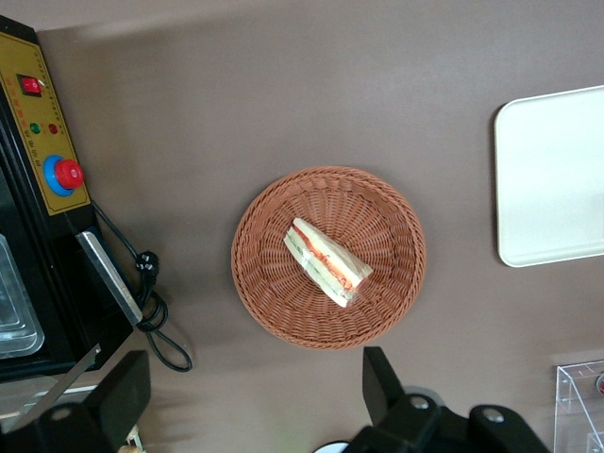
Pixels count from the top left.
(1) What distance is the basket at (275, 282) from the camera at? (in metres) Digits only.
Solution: 0.611
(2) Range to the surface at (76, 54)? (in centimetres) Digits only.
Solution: 53.6
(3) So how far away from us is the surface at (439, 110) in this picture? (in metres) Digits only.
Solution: 0.550
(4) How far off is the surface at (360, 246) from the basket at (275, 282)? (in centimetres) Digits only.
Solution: 15.4
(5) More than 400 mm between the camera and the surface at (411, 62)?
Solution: yes
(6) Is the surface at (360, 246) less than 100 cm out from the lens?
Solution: yes
